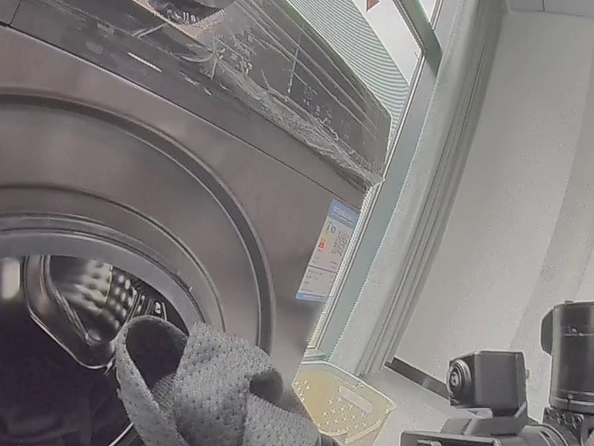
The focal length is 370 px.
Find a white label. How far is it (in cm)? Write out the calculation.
Pixel: (338, 227)
Opposite edges: (311, 301), (347, 206)
Size in pixels = √((347 − 311)² + (301 − 206)²) = 102 px
Actual size ≈ 11.0 cm
Distance from the camera = focal length × actual size / size in pixels = 370 × 11.0 / 102 = 39.9 cm
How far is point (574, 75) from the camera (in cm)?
179.2
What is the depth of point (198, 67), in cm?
21.2
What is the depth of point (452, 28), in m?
1.81
